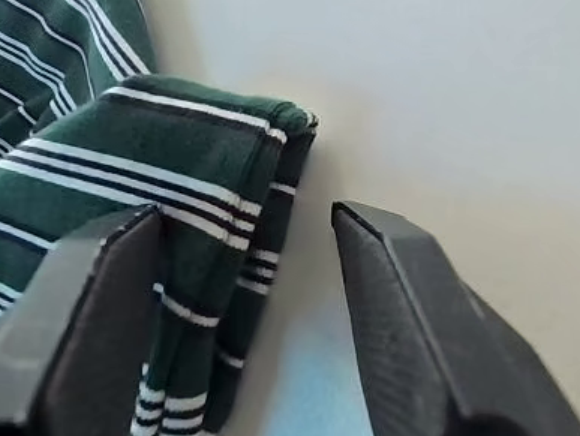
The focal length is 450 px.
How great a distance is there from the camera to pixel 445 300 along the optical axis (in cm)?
6.7

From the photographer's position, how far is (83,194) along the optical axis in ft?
0.346

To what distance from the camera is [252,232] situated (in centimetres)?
10.5

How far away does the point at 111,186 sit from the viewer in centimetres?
10.4

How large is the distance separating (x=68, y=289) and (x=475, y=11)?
0.327 ft

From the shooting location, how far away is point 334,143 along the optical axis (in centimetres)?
11.0

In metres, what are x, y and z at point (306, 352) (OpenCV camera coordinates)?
(0.003, 0.030, 0.102)

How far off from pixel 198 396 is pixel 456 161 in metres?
0.077

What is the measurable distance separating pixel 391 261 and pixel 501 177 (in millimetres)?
35

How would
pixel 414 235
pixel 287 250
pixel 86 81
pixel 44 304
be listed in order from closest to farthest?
pixel 44 304 → pixel 414 235 → pixel 287 250 → pixel 86 81

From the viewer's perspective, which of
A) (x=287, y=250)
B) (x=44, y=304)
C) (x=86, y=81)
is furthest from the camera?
(x=86, y=81)

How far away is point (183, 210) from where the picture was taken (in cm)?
10.1

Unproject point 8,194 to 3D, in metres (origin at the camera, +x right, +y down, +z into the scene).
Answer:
(-0.073, -0.006, 0.111)

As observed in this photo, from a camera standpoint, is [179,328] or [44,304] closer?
[44,304]

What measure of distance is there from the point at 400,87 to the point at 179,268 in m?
0.065

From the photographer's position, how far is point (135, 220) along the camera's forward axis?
0.085 metres

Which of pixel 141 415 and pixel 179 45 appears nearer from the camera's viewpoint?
pixel 141 415

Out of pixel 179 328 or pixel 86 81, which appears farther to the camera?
pixel 86 81

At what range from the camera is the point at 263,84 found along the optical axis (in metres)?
0.125

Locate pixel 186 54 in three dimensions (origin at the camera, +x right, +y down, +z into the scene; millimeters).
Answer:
(-33, -52, 141)

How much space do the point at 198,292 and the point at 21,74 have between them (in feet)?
0.448

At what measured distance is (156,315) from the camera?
0.102m

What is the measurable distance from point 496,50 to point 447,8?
1.6cm
